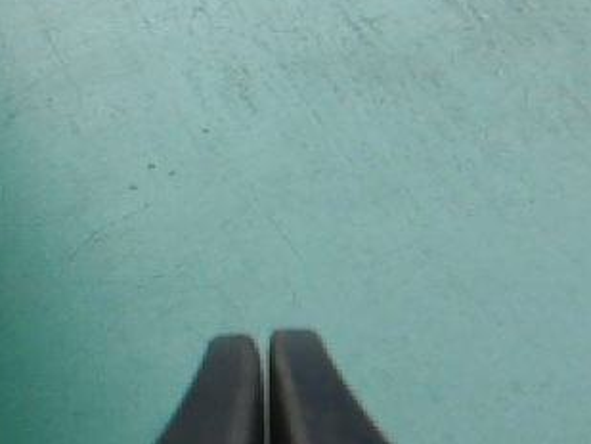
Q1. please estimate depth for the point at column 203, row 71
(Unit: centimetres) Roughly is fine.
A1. 44 centimetres

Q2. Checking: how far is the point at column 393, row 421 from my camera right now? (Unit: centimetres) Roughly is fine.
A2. 30 centimetres

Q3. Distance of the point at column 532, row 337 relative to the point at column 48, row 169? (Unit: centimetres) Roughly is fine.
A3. 21 centimetres

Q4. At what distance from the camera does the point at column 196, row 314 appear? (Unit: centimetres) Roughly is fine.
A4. 34 centimetres

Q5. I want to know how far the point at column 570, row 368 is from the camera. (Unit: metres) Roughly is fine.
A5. 0.31 metres

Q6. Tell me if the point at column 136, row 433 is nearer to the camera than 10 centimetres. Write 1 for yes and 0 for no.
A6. 0

